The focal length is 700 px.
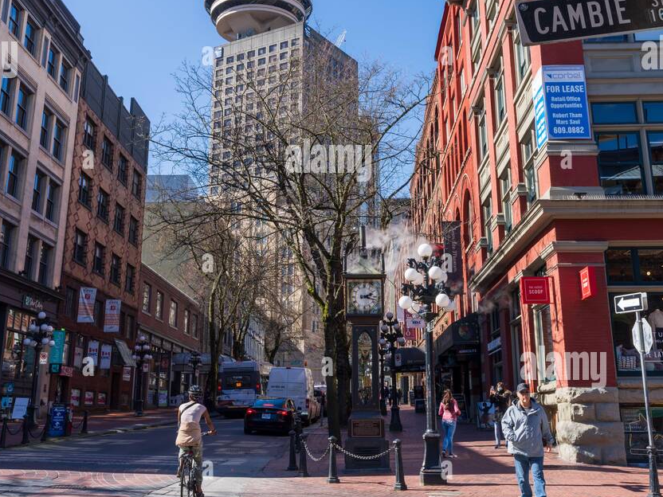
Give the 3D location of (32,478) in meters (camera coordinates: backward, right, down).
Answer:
(-14.14, -5.93, 4.54)

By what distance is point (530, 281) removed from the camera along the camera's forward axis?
19.8m

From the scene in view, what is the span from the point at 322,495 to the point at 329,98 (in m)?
13.7

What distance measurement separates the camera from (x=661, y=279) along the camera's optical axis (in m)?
19.2

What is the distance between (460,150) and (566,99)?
57.2 ft

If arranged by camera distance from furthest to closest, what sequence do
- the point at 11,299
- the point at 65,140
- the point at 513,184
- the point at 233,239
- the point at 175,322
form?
the point at 175,322 > the point at 65,140 > the point at 11,299 > the point at 233,239 > the point at 513,184

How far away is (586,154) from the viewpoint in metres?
19.2

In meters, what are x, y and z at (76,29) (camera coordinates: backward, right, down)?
(-41.16, -15.40, -13.23)

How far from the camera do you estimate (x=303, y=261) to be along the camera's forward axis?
74.8ft

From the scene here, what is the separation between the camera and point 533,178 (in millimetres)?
21988

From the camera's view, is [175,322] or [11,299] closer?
[11,299]

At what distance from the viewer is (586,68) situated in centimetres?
2021

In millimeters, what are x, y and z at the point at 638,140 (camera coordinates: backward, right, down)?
(-19974, 8876, -3129)

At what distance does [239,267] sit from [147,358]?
40.0 ft

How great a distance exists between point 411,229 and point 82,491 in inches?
1109

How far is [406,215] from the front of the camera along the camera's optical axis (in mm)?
30303

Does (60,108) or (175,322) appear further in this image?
(175,322)

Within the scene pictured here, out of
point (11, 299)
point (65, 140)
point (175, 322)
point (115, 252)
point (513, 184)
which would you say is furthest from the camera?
point (175, 322)

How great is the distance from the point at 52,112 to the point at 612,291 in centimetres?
3124

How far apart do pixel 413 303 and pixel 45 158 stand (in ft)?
88.4

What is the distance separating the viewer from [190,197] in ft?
77.5

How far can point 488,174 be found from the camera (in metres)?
29.2

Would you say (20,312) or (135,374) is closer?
(20,312)
